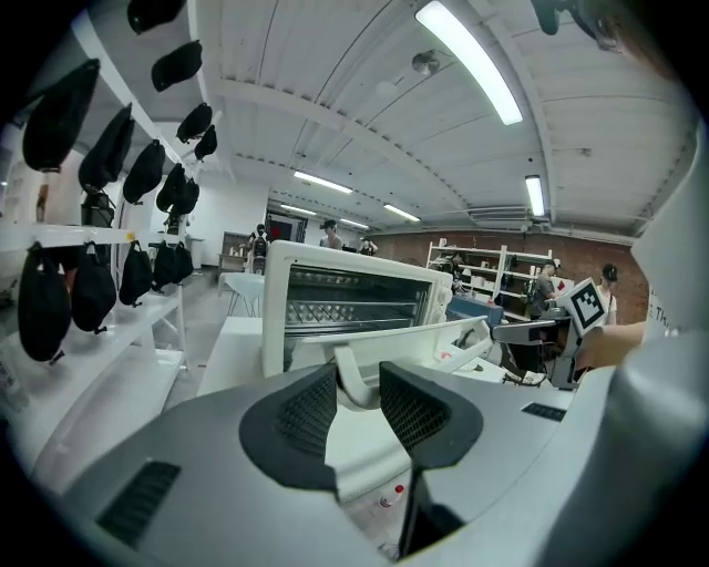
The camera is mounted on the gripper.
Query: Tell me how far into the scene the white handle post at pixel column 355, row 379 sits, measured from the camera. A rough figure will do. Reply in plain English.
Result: The white handle post at pixel column 355, row 379 lies at roughly 0.11 metres from the camera.
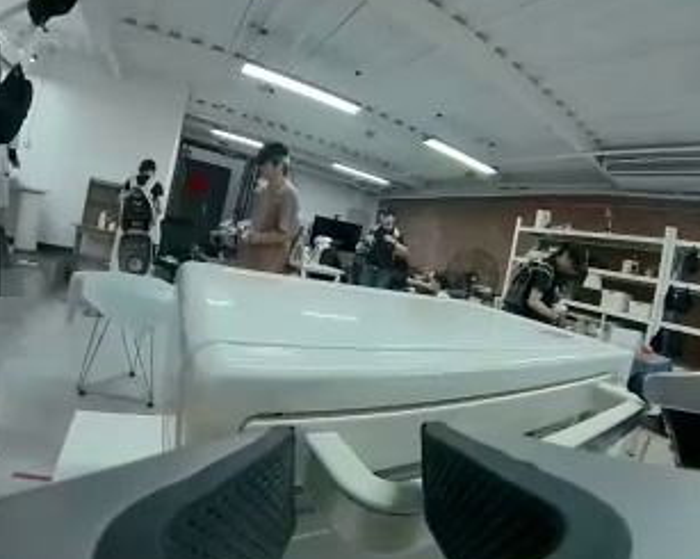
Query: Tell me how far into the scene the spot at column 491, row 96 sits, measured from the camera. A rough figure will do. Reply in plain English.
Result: The spot at column 491, row 96 lies at roughly 3.10 metres from the camera.
